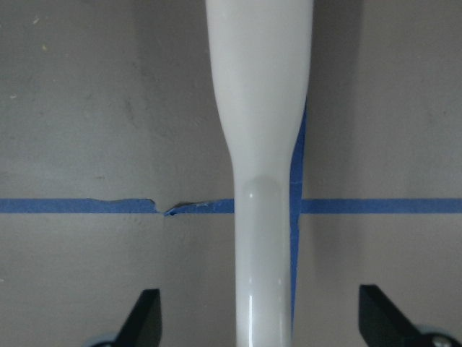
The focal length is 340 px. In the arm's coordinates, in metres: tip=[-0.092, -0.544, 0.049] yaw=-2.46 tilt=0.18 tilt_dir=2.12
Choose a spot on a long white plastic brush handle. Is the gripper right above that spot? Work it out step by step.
Long white plastic brush handle: at (260, 37)
Spot straight below the gripper: (257, 295)
Offset right in the image ~ 0.001 m
Offset up in the image ~ 0.114 m
Image right, in the arm's axes = (cos(yaw), sin(yaw)) = (cos(-2.46), sin(-2.46)) = (-0.777, -0.630)
Image up, in the arm's axes = (-sin(yaw), cos(yaw)) = (0.630, -0.777)
Move = offset right * image right + offset up * image up = 0.001 * (-0.777, -0.630) + 0.114 * (0.630, -0.777) = (0.071, -0.089) m
Goal = tip + move = (-0.092, -0.544) + (0.071, -0.089) = (-0.021, -0.633) m
Length of the move = sqrt(0.071**2 + (-0.089)**2) = 0.114 m
Lined up (within 0.02 m)? 0.114 >= 0.02, so no
